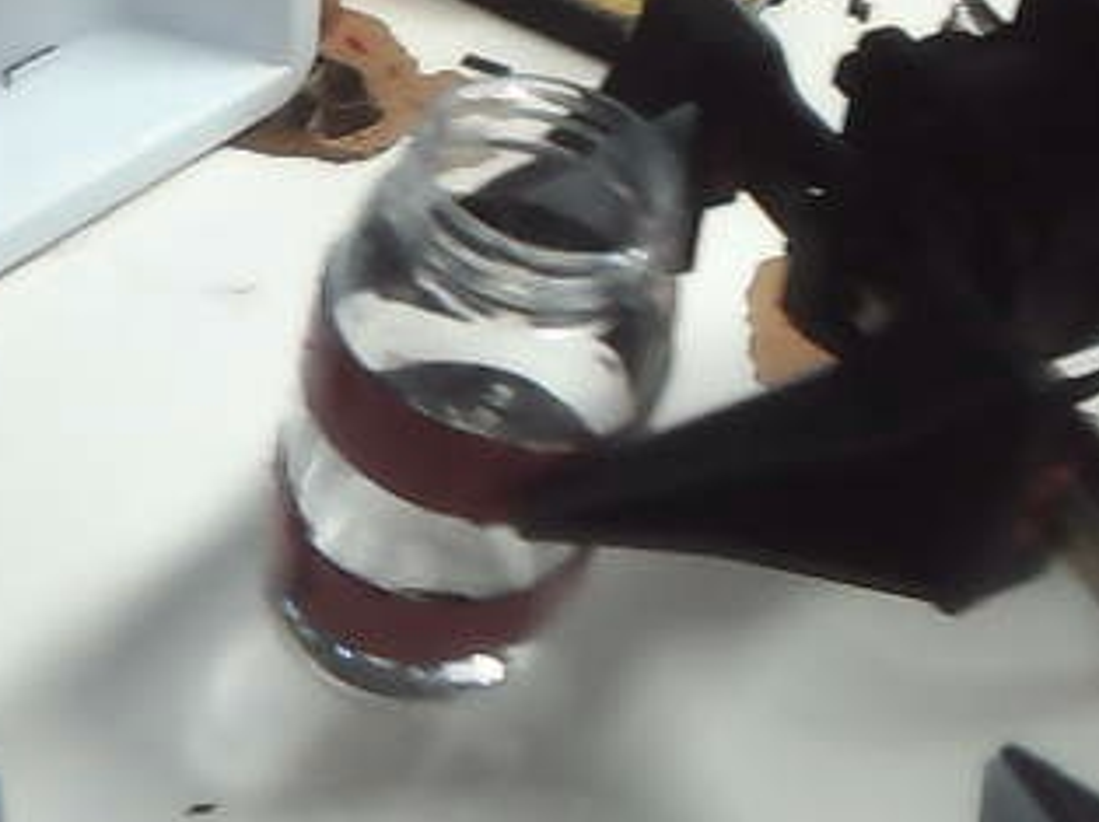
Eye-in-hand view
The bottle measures 49 mm across.
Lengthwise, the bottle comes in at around 112 mm.
